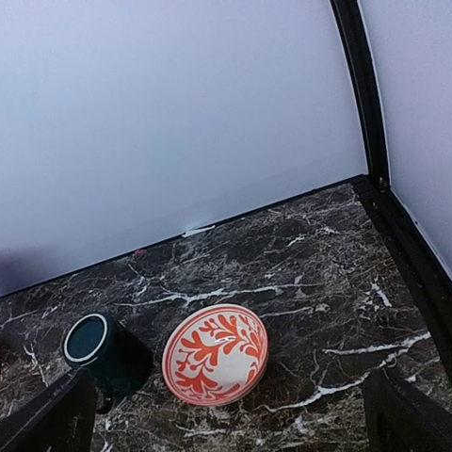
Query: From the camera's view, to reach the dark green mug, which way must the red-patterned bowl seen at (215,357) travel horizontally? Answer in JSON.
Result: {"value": "left"}
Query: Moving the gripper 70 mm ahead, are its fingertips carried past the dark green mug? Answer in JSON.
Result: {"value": false}
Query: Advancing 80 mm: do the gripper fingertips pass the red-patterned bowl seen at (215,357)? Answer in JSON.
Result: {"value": false}
